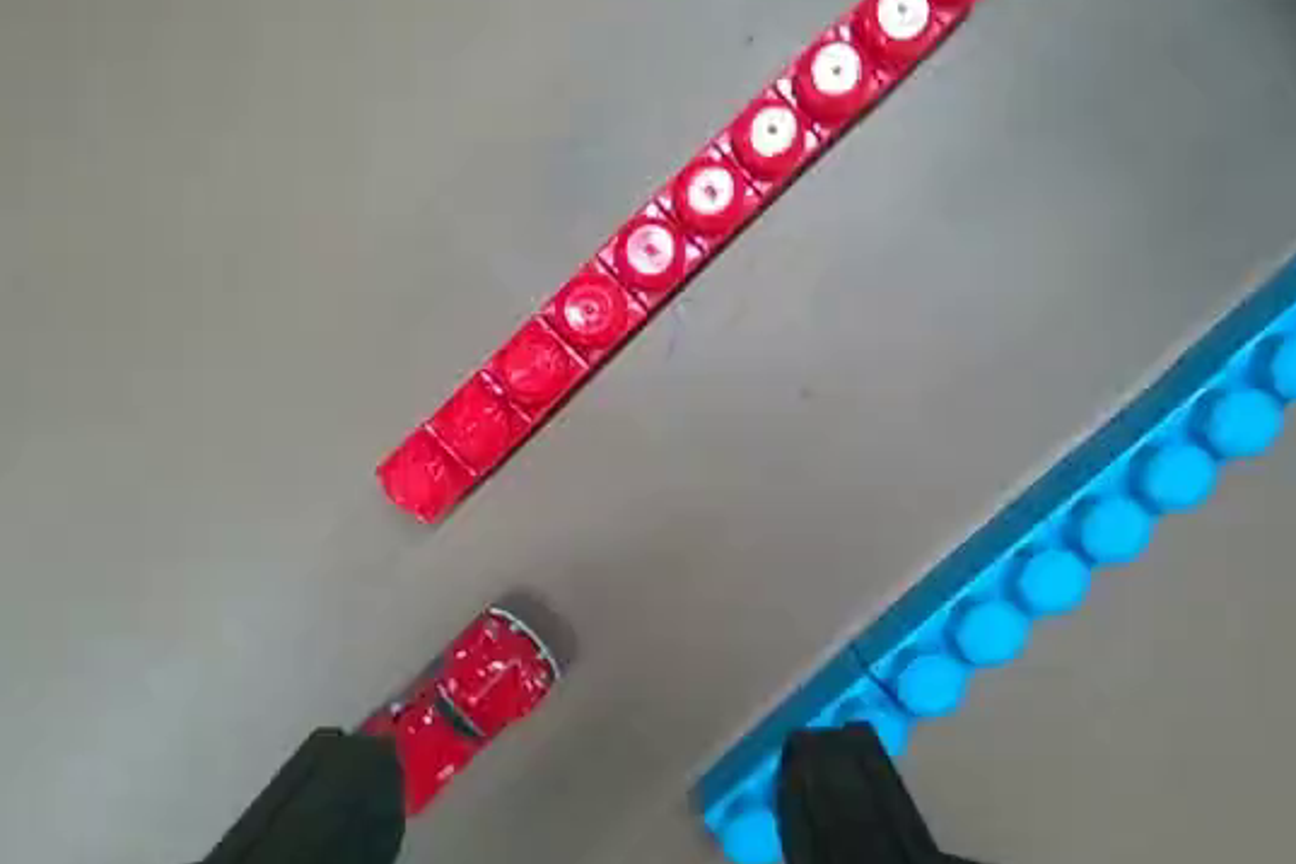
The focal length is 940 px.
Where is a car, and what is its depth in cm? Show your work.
Location: (498, 669)
Edges: (426, 674), (489, 741)
Size in the image = sqrt((489 - 426)^2 + (741 - 674)^2) = 92 px
Physical size ≈ 3.9 cm
Depth = focal length * physical size / size in the image = 940 * 3.9 / 92 = 39.8 cm
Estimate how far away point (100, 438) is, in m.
0.411
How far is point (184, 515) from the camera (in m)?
0.415
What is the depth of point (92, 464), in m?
0.412
